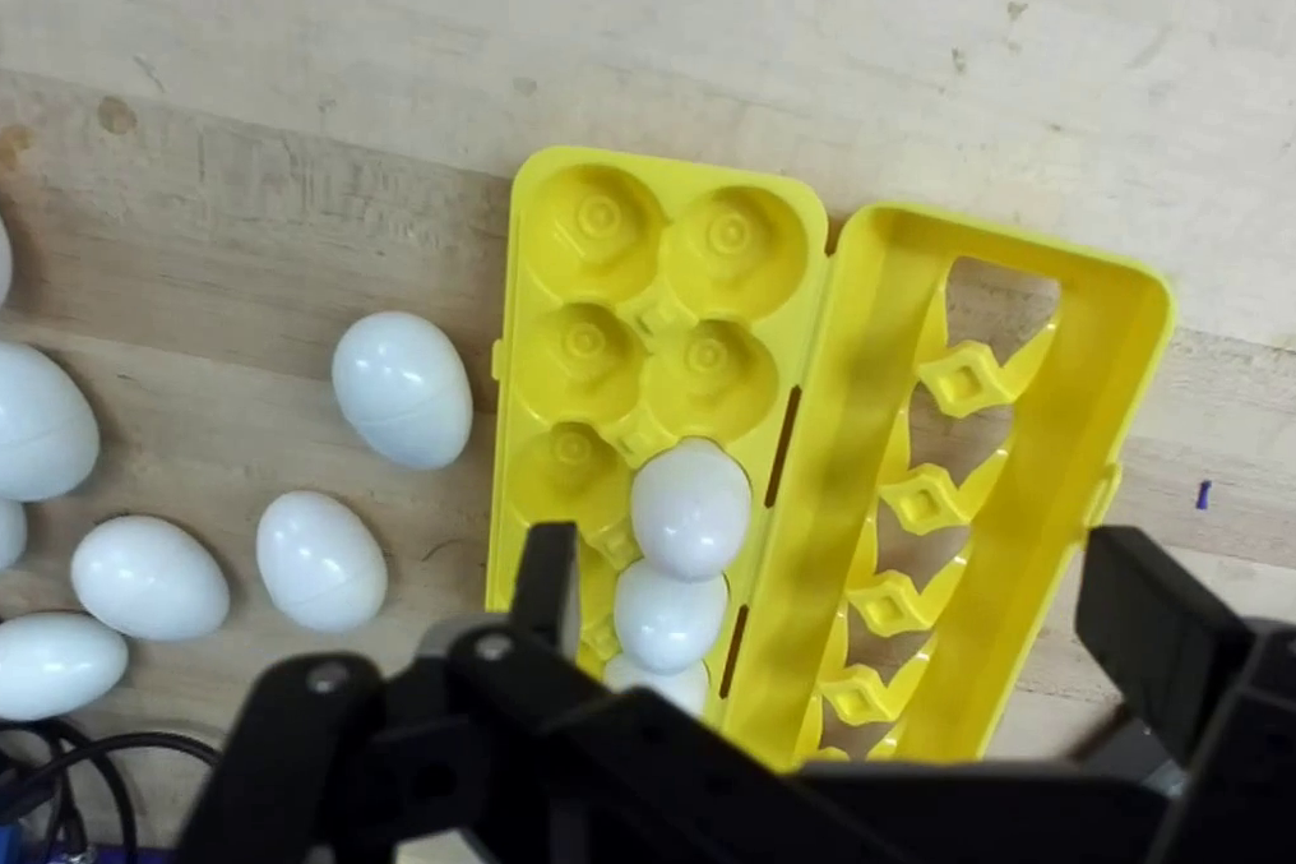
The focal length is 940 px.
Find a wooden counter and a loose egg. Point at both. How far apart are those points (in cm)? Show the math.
Wooden counter: at (257, 83), depth: about 30.9 cm
Loose egg: at (403, 388), depth: about 32.1 cm
Gap in the image plane: about 10.9 cm
Depth gap = 32.1 - 30.9 = 1.2 cm
Distance = sqrt(gap in the image plane^2 + depth gap^2) = sqrt(10.9^2 + 1.2^2) = 11.0 cm
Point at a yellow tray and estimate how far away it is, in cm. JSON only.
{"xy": [597, 221], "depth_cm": 32.1}
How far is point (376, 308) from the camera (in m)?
0.348
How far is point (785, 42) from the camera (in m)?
0.302
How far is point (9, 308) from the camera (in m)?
0.349
